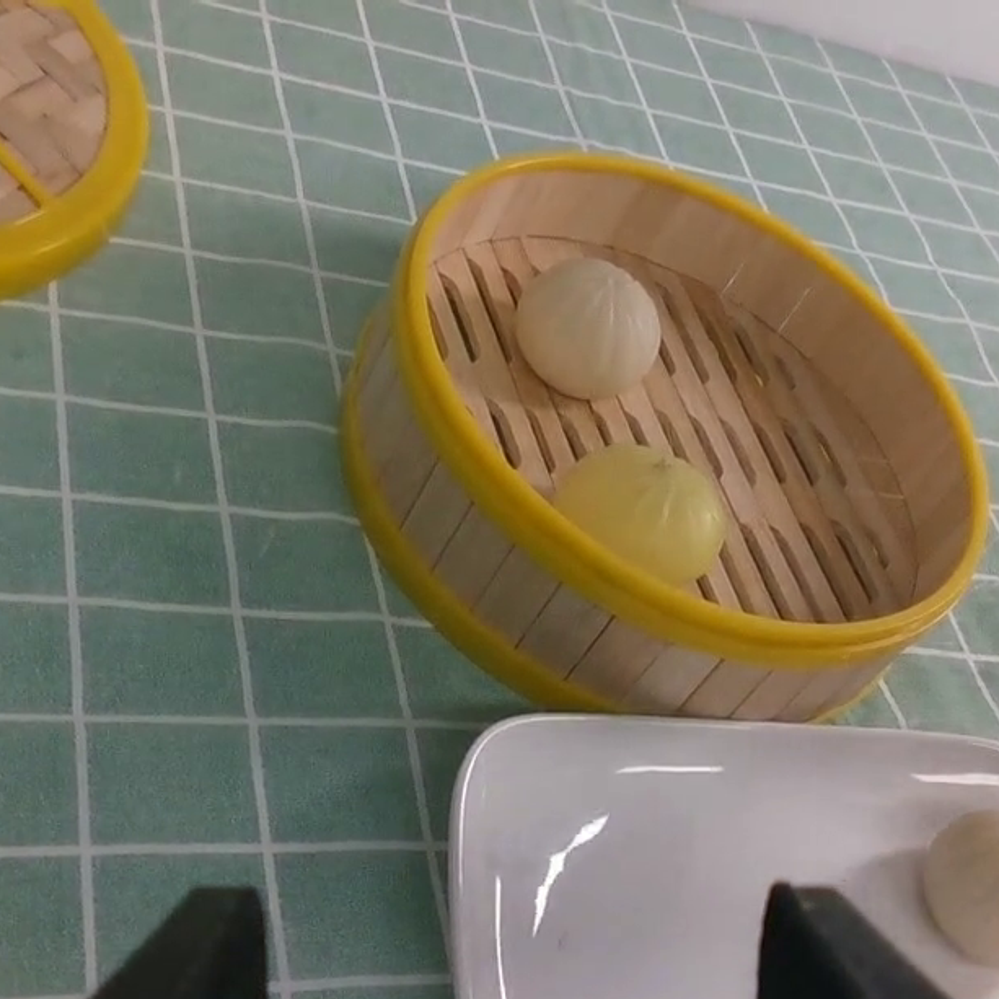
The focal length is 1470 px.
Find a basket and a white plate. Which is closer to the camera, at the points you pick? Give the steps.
Basket: pixel (796, 393), depth: about 58.1 cm
White plate: pixel (636, 820), depth: about 44.9 cm
Comparison: 44.9 < 58.1
Answer: white plate
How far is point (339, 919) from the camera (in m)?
0.399
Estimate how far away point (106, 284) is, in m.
0.509
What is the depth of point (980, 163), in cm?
82.8
